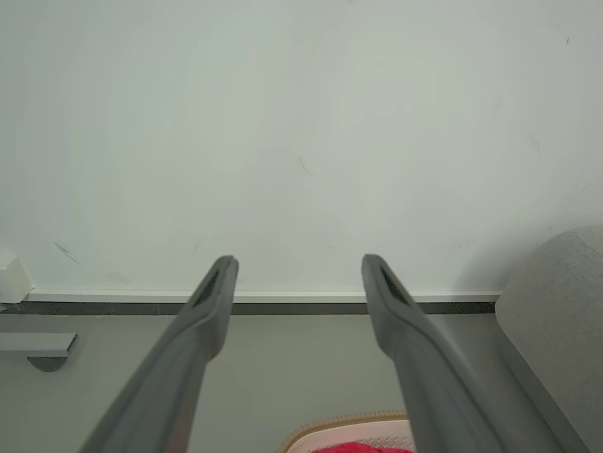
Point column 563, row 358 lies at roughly 0.475m from the camera.
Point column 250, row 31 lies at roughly 0.449m from the camera.
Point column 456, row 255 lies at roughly 0.701m from the camera.
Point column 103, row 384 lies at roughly 0.550m from the camera.
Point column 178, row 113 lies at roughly 0.494m from the camera.
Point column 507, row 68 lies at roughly 0.506m from the camera.
